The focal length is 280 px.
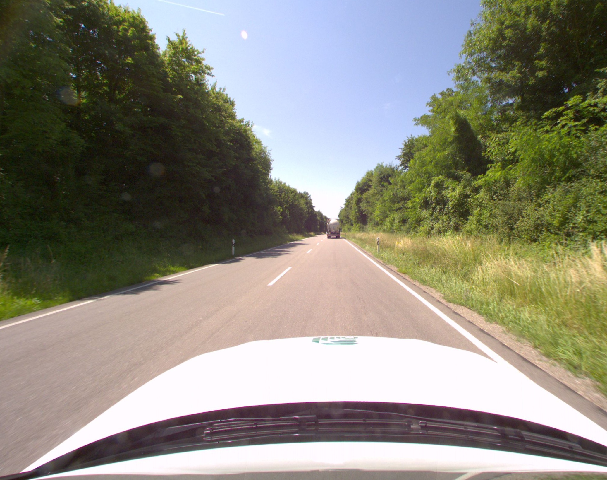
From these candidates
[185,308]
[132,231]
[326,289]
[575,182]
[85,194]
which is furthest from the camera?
[132,231]

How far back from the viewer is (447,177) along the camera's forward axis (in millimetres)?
17964

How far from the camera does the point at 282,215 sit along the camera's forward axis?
6565cm

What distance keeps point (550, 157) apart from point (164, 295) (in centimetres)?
1376

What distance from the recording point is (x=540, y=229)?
9.38 metres

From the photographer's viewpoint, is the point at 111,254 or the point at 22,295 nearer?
the point at 22,295

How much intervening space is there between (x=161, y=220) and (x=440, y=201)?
63.7 feet

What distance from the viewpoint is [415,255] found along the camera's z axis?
12.0m

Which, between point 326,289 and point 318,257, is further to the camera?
point 318,257

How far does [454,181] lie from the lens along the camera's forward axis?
56.7ft

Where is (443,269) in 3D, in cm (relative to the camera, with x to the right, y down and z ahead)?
(427, 88, 826)

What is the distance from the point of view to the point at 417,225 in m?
22.7

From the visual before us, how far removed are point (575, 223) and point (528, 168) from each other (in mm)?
3621

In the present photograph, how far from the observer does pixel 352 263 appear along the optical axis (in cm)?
1306

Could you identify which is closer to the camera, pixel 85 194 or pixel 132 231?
pixel 85 194

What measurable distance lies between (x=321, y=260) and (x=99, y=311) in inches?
393

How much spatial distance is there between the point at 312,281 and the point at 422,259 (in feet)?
17.5

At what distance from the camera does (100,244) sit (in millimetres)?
13940

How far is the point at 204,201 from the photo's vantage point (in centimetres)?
2754

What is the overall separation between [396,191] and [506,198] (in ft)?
50.5

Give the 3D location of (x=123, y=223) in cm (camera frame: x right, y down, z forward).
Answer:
(-1038, -100, 1771)

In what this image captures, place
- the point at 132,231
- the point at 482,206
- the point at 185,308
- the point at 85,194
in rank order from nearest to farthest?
the point at 185,308
the point at 482,206
the point at 85,194
the point at 132,231

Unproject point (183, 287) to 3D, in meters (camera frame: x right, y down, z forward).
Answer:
(-3.35, 1.30, 8.51)
